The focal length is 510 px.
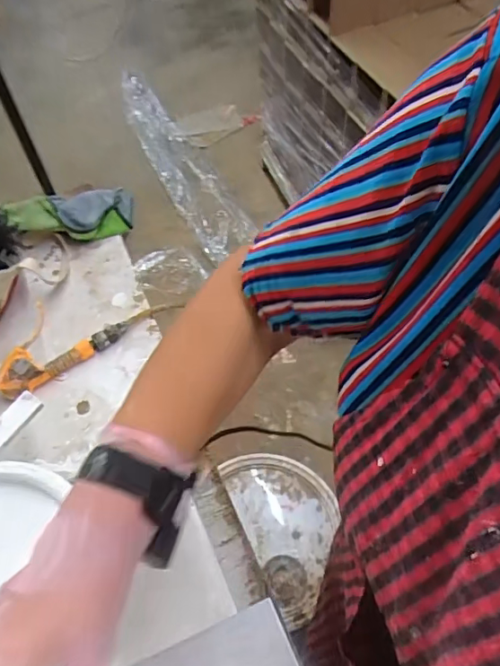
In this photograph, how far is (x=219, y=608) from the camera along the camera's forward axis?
0.521 m

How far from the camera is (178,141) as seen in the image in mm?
1928

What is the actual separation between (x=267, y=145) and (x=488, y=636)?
5.619ft

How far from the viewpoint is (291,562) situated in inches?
35.70

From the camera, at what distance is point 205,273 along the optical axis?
165.2 centimetres

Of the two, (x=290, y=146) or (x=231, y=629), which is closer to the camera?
(x=231, y=629)

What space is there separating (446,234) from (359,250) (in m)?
0.049

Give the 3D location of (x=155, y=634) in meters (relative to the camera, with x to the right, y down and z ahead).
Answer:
(-0.091, 0.291, 0.495)

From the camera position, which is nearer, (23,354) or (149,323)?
(23,354)

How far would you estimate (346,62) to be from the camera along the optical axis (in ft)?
3.786

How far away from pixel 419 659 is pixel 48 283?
0.660 meters

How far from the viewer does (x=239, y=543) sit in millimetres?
555

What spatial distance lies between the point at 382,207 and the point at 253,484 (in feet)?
2.647

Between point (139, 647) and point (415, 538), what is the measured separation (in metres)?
0.357

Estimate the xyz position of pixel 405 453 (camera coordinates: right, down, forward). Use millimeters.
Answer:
(78, 61, 261)

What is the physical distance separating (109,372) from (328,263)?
46.5cm

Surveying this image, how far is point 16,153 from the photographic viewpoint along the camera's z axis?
7.125ft

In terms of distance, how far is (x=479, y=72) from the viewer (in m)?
0.210

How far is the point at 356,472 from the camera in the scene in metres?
0.293

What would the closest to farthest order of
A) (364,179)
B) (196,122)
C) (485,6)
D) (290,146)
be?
(364,179)
(485,6)
(290,146)
(196,122)

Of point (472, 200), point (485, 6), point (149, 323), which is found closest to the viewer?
point (472, 200)

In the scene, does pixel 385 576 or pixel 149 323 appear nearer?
pixel 385 576

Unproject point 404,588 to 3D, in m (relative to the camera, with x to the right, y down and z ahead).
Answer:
(0.077, 0.128, 0.260)
